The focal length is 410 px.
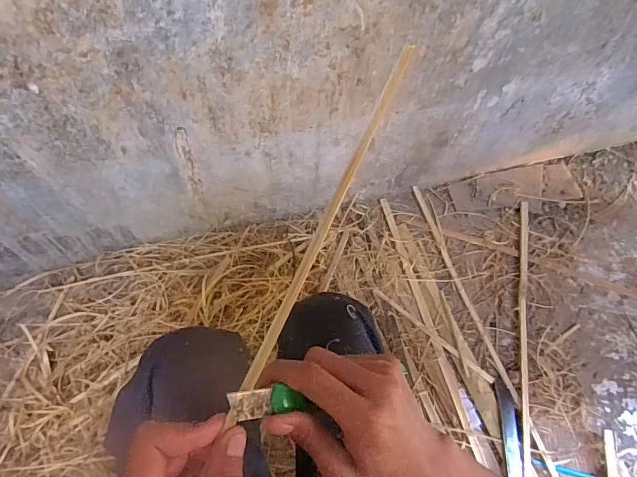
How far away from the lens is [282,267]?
1022mm

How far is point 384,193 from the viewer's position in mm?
1166

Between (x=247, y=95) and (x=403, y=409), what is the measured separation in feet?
2.100

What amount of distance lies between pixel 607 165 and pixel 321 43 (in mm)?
1067

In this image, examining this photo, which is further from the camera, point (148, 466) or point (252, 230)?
point (252, 230)

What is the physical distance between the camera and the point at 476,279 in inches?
41.29

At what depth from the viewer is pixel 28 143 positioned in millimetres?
712

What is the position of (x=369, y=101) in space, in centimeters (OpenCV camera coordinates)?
(10.6, -28.6, 85.1)

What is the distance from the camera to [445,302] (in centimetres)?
101.7

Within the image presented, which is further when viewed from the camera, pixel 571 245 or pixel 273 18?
pixel 571 245

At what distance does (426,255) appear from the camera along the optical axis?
3.562 ft

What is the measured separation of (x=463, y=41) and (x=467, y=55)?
4.4 centimetres

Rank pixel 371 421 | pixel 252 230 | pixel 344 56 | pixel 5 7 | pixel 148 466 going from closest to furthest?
pixel 148 466
pixel 371 421
pixel 5 7
pixel 344 56
pixel 252 230

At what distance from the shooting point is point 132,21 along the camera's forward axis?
595 mm

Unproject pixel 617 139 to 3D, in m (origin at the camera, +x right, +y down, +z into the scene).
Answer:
(0.932, -0.309, 1.271)

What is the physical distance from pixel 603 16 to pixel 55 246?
1.301 m

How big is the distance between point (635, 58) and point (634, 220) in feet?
1.482

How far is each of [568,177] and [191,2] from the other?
1.143 meters

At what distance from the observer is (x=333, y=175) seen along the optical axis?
40.56 inches

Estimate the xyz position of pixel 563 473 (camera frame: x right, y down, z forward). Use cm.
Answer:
(50.6, 48.5, 84.3)

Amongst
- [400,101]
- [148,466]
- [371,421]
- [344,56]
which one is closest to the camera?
[148,466]

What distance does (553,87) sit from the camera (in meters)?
0.983

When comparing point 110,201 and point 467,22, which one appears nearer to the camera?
point 467,22
